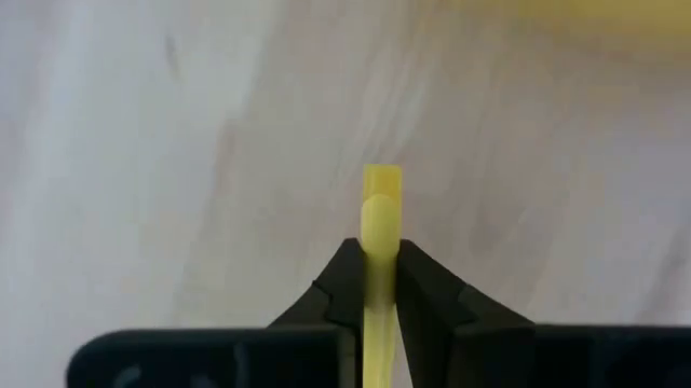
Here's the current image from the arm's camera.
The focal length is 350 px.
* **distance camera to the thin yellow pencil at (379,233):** 10 cm
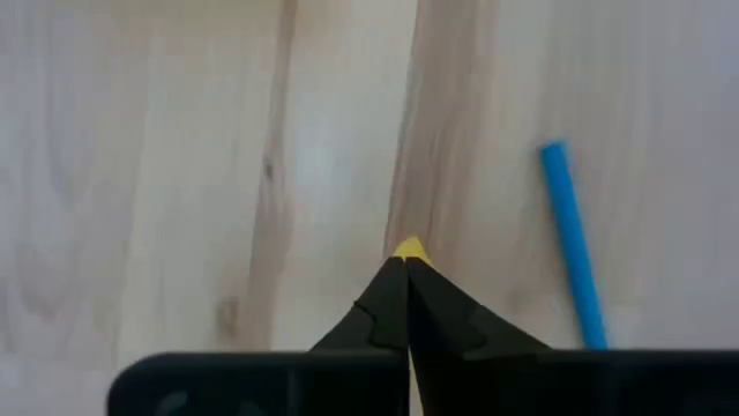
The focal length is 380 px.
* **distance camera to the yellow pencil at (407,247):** 14 cm
